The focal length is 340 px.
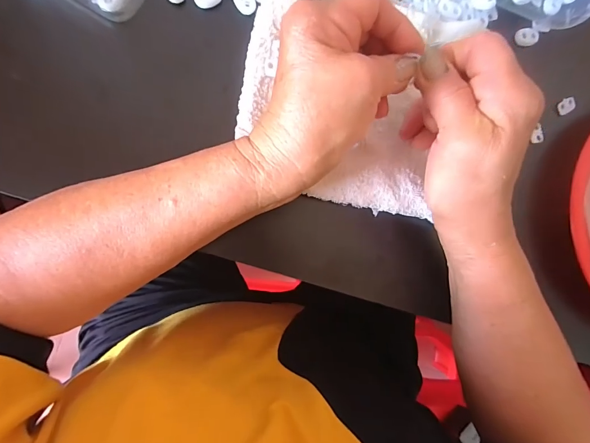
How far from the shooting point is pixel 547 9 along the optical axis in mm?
314

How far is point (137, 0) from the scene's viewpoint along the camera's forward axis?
0.27m

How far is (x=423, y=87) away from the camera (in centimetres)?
21.3

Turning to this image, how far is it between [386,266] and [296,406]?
0.625 feet

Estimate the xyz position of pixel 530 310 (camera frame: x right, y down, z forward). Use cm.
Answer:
(15.6, 5.9, 22.9)

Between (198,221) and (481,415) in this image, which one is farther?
(481,415)

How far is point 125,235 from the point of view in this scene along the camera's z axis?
0.20 metres

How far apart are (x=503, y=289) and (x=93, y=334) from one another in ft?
1.43

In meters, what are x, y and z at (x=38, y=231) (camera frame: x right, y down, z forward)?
(-0.146, 0.006, 0.196)

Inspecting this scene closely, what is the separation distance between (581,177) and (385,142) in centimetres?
18.4

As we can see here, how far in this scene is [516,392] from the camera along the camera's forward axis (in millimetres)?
243

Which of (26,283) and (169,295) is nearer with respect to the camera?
(26,283)

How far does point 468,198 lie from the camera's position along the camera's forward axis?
19.9cm

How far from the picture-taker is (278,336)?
0.32 metres

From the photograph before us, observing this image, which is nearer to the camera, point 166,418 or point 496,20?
point 166,418

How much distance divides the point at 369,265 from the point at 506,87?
9.17 inches

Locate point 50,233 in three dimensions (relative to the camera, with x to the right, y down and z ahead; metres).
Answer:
(-0.138, 0.007, 0.194)

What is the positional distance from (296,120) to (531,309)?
7.84 inches

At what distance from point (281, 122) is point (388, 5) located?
3.58 inches

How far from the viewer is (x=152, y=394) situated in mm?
203

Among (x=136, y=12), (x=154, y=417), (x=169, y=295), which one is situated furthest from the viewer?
(x=169, y=295)

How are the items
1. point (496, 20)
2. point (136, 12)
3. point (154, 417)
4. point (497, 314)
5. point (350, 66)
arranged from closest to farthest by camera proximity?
point (350, 66) < point (154, 417) < point (497, 314) < point (136, 12) < point (496, 20)

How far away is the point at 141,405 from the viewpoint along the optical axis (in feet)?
0.64
